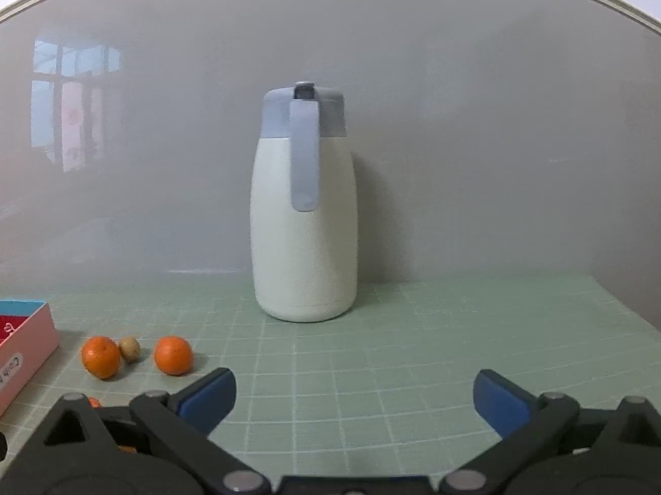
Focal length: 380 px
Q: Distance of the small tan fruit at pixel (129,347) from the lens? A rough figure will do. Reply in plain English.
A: The depth of the small tan fruit at pixel (129,347) is 0.33 meters.
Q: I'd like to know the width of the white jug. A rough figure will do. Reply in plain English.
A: The white jug measures 0.12 meters across.
